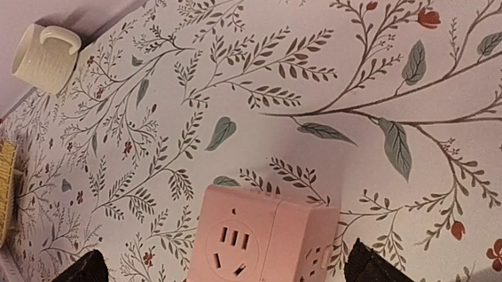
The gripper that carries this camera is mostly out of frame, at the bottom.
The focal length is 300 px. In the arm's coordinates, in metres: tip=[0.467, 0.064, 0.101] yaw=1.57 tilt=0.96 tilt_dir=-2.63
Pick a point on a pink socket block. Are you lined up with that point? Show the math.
Pink socket block: pixel (262, 253)
Where the gripper would land if lowered vertically: (275, 256)
Offset right in the image ≈ -0.007 m
Offset up in the image ≈ 0.002 m
Image right, in the arm's axes = (cos(yaw), sin(yaw)) = (cos(1.57), sin(1.57)) = (0.001, 1.000)
Image up, in the arm's axes = (-sin(yaw), cos(yaw)) = (-1.000, 0.001)
Move = offset right × image right + offset up × image up = -0.007 × (0.001, 1.000) + 0.002 × (-1.000, 0.001) = (-0.002, -0.007) m
New position = tip + move = (0.467, 0.064) + (-0.002, -0.007) = (0.465, 0.057) m
Distance to move = √((-0.002)² + (-0.007)²) = 0.007 m
Lined up (within 0.02 m)? 0.007 < 0.02, so yes
